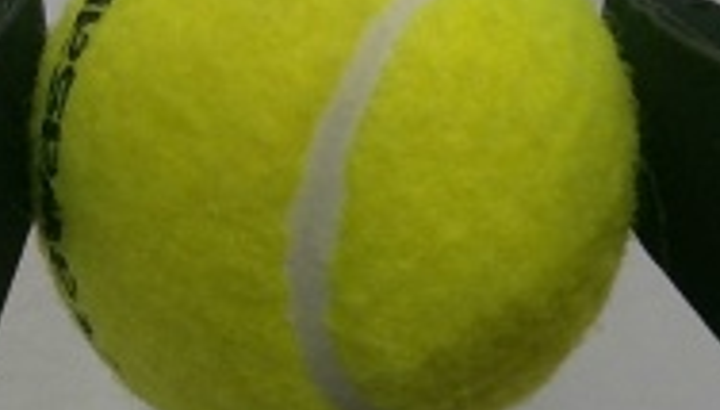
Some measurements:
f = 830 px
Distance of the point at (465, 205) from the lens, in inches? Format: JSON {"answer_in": 2.5}
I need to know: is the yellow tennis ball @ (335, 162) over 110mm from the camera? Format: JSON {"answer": false}
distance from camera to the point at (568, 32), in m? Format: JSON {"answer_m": 0.071}
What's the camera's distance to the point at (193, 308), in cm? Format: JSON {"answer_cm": 6.4}
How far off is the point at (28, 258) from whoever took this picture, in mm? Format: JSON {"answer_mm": 175}
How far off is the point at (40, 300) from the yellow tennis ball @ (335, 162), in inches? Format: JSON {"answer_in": 5.2}
